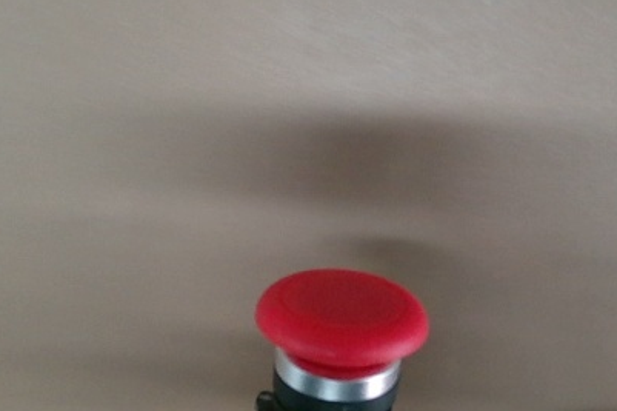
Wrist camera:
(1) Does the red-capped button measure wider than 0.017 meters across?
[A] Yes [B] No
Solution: A
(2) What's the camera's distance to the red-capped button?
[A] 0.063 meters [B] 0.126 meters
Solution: B
